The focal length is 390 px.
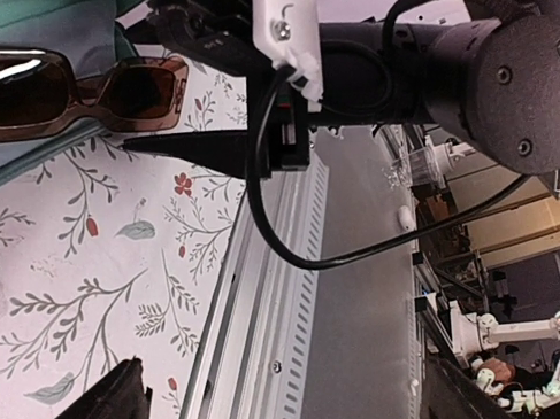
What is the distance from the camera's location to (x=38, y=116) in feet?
0.536

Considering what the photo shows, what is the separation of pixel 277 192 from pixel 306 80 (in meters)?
0.245

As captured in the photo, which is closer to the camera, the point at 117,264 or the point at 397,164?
the point at 117,264

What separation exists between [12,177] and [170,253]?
0.113 metres

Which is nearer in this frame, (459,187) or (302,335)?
(302,335)

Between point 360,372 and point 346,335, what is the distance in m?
0.056

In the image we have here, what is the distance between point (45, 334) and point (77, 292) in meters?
0.030

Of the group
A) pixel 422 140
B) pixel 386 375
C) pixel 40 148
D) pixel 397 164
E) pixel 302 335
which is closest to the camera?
pixel 40 148

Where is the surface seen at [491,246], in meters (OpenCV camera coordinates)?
(2.697, 0.501, 4.509)

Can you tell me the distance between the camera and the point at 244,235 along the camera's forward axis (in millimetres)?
320

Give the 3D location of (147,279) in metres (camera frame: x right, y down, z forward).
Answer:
(-0.079, 0.043, 0.224)

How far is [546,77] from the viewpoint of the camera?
10.7 cm

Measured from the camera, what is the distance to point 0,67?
142mm

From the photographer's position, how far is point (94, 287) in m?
0.191

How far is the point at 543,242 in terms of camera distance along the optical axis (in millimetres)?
4203

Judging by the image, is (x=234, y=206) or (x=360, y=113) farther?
(x=234, y=206)

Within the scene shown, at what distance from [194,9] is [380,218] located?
0.597 metres

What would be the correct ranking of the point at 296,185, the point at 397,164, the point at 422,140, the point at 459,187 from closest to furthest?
the point at 296,185 < the point at 397,164 < the point at 422,140 < the point at 459,187

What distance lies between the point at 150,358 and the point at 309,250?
0.749 feet

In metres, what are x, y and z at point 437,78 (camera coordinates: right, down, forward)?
(0.063, -0.052, 0.141)

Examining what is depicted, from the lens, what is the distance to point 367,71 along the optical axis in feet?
0.566

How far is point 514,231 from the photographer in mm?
4405

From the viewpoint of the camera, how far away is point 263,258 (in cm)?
33.5
